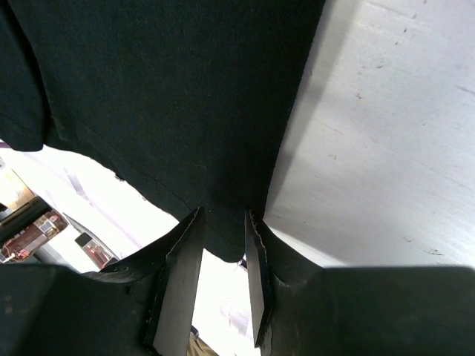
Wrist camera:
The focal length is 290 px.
Lateral offset, tool tip to the black cloth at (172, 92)? left 0.021 m
How much more must the gripper move forward for its fingers to be level with the black cloth? 0.022 m
